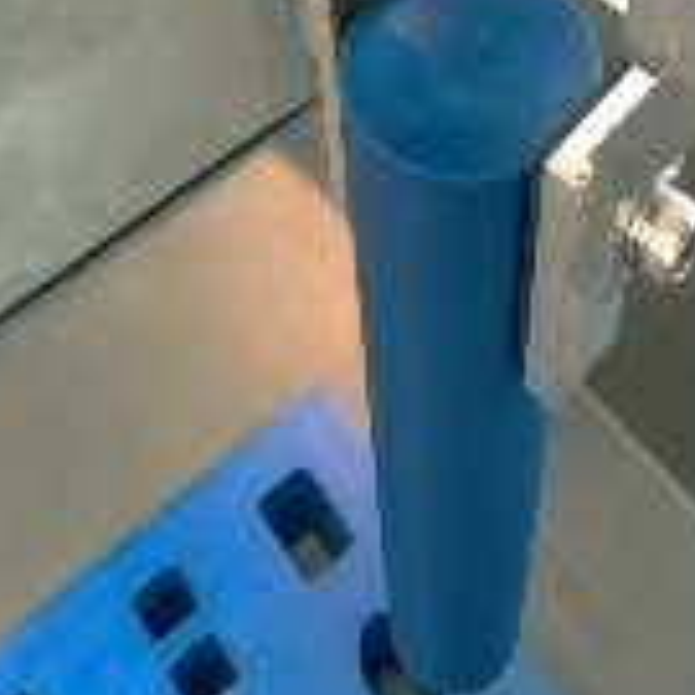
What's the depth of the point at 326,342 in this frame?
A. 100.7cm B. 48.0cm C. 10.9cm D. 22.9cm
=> B. 48.0cm
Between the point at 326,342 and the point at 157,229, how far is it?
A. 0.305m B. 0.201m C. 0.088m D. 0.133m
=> D. 0.133m
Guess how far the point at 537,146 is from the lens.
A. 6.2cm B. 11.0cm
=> B. 11.0cm
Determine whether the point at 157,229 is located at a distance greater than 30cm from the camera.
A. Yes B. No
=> A. Yes
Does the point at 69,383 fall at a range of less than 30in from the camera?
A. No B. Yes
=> B. Yes
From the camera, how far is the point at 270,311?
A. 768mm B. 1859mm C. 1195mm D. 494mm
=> D. 494mm
